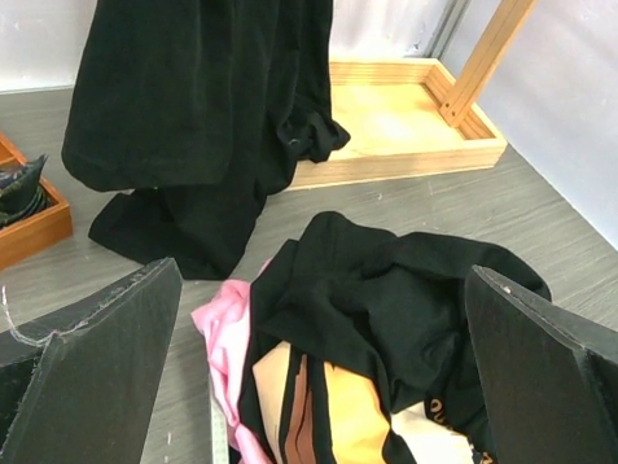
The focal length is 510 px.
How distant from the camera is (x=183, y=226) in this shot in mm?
510

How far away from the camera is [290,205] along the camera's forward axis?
2.169 feet

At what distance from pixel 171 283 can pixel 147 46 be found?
0.760 feet

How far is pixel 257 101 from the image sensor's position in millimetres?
538

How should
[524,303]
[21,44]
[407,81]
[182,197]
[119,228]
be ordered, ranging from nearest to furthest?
[524,303] < [182,197] < [119,228] < [21,44] < [407,81]

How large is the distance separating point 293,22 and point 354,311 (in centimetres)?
38.4

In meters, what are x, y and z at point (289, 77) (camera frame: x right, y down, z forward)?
(-0.023, -0.183, 0.595)

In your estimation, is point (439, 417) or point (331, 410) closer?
point (331, 410)

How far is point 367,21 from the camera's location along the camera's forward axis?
91.3 cm

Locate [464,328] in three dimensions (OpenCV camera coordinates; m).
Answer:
(0.111, 0.069, 0.359)

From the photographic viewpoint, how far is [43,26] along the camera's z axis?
0.647 metres

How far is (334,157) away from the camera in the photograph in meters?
0.664

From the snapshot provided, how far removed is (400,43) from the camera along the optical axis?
100.4cm

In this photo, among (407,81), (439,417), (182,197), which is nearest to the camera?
(439,417)

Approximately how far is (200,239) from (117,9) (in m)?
0.263

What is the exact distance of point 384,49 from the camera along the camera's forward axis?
0.991 metres

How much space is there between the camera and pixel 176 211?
0.502 meters

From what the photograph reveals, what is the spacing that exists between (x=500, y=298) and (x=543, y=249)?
0.677 metres

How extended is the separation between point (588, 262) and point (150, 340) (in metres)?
0.759

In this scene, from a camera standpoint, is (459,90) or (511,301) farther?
(459,90)

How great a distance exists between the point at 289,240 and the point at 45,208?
27.3cm

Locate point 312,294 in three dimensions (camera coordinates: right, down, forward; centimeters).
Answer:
(0.3, 4.4, 35.7)
